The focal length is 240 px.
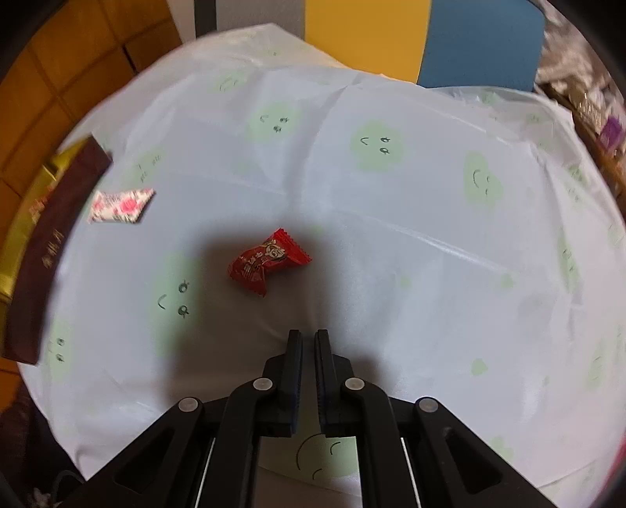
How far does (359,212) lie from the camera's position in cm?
14.9

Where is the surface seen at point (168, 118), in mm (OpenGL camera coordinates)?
(-164, 183, -205)

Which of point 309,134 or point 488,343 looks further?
point 309,134

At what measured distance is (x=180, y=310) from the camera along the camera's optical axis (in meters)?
0.133

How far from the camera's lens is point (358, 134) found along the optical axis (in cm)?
17.6

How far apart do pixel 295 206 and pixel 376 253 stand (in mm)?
60

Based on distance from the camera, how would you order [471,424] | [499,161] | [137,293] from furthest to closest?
[499,161] → [137,293] → [471,424]

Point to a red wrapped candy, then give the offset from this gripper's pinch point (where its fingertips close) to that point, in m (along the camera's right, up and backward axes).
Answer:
[270,262], offset (-0.021, 0.042, -0.002)

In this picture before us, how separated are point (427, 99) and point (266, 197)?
22.5 cm

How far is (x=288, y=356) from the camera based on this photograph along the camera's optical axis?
91 millimetres

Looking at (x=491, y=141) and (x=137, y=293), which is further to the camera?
(x=491, y=141)

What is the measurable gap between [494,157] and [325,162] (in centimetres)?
17.5

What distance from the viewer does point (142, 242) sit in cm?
15.2

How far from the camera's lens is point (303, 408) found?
11.1 cm

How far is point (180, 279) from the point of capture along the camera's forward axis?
140mm

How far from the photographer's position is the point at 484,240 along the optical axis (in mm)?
137

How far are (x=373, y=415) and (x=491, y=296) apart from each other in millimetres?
121

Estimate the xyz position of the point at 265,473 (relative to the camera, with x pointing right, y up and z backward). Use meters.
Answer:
(-0.023, -0.110, -0.096)
